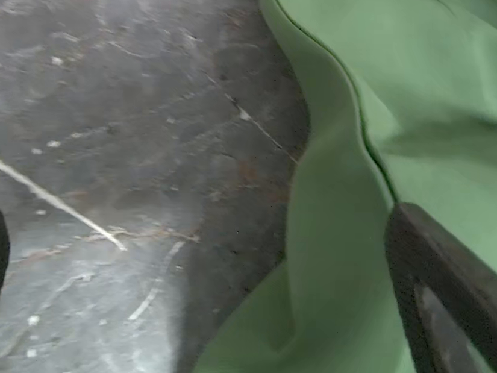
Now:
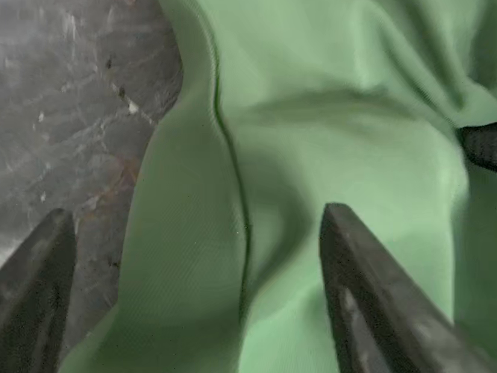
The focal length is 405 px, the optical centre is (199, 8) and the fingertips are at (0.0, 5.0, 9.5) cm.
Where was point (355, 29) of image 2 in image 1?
[480, 58]
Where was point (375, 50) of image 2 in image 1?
out of view
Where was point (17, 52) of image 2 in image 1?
[150, 65]
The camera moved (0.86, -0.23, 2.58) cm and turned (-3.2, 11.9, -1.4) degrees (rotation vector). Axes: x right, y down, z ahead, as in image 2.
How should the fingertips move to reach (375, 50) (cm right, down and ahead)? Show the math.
In image 1: out of view, so can't triangulate
Estimated depth ≈ 20.2 cm
Right of the camera = (x − centre x) × depth ÷ focal length = (375 − 199) × 20.2 ÷ 405 = 8.8 cm
Down from the camera = (y − centre y) × depth ÷ focal length = (50 − 8) × 20.2 ÷ 405 = 2.1 cm
From the fingertips = (right, down, depth) − fingertips = (8.8, 2.1, 20.2) − (0.0, 5.0, 9.5) = (8.8, -2.9, 10.7) cm
Between the fingers? no
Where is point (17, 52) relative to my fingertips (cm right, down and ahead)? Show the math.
In image 1: (150, 65)
Lens distortion: small
Corrected for the turn = (150, 65) rotated by (3.2, -11.9, 1.4) degrees = (61, 42)
Shift in x = 61 − 17 = 44 px
Pixels from centre = 61 − 199 = -138 px
Depth = (focal length × move right − pixels from centre × move ahead) ÷ shift = (405 × 0.86 − (-138) × 2.58) ÷ 44 = (348.3 − (-356.04)) ÷ 44 = 704.34 ÷ 44 = 16.0 cm
Right of the camera = (x − centre x) × depth ÷ focal length = (17 − 199) × 16.0 ÷ 405 = -7.2 cm
Down from the camera = (y − centre y) × depth ÷ focal length = (52 − 8) × 16.0 ÷ 405 = 1.7 cm
From the fingertips = (right, down, depth) − fingertips = (-7.2, 1.7, 16.0) − (0.0, 5.0, 9.5) = (-7.2, -3.3, 6.5) cm
Between the fingers? no
